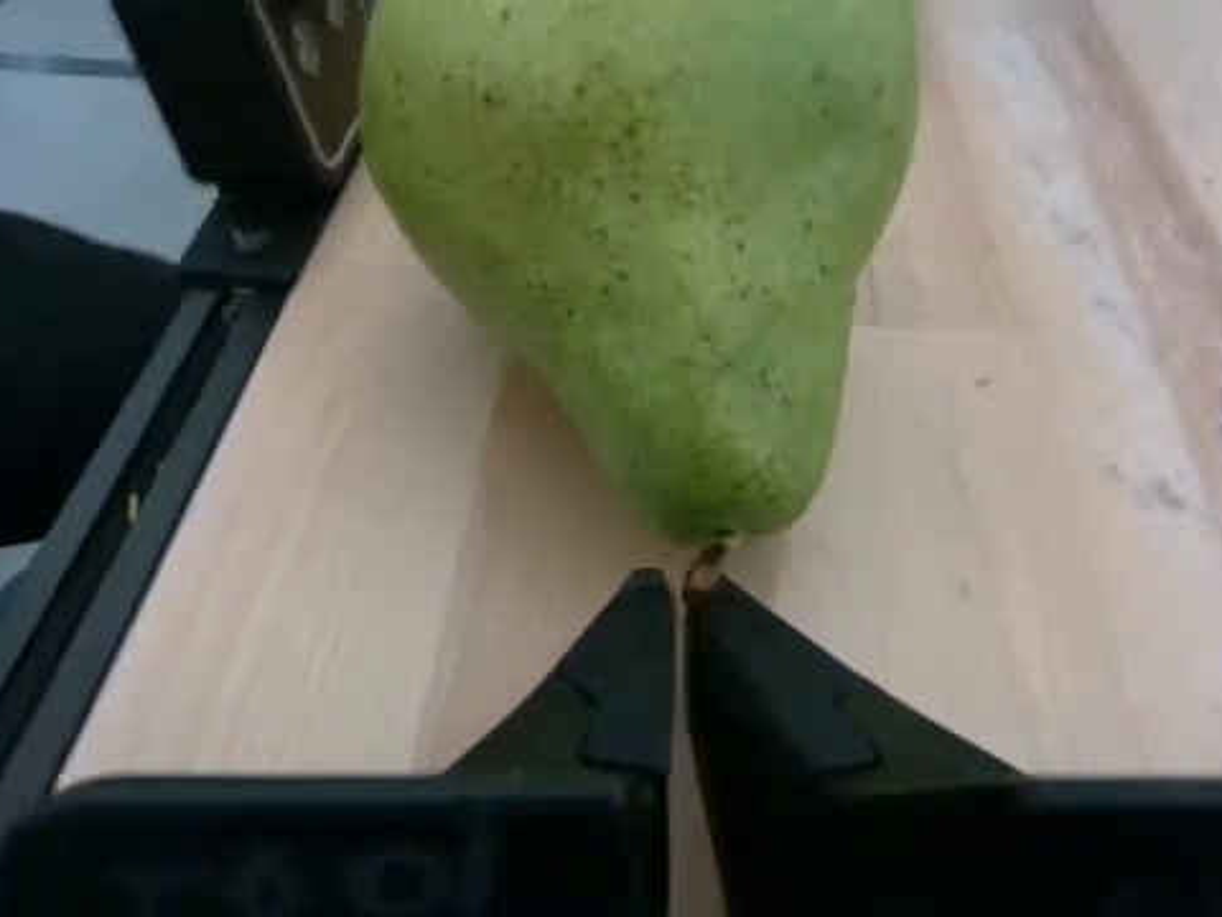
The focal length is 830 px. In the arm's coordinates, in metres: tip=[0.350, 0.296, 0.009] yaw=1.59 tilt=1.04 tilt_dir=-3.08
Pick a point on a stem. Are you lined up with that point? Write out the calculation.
Stem: pixel (706, 554)
Spot straight below the gripper: (673, 604)
Offset right in the image ≈ 0.004 m
Offset up in the image ≈ 0.004 m
Image right, in the arm's axes = (cos(yaw), sin(yaw)) = (cos(1.59), sin(1.59)) = (-0.019, 1.000)
Image up, in the arm's axes = (-sin(yaw), cos(yaw)) = (-1.000, -0.019)
Move = offset right * image right + offset up * image up = 0.004 * (-0.019, 1.000) + 0.004 * (-1.000, -0.019) = (-0.004, 0.004) m
New position = tip + move = (0.350, 0.296) + (-0.004, 0.004) = (0.346, 0.300) m
Length of the move = sqrt((-0.004)^2 + 0.004^2) = 0.006 m
Lined up (within 0.02 m)? 0.006 < 0.02, so yes
